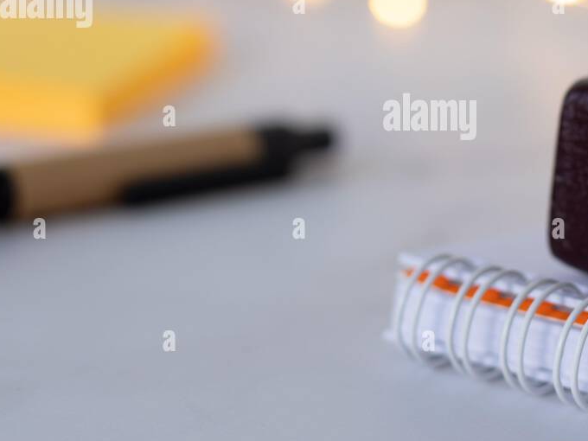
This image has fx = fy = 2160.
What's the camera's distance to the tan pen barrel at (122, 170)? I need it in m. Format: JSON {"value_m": 0.578}
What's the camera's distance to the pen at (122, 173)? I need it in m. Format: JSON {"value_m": 0.577}
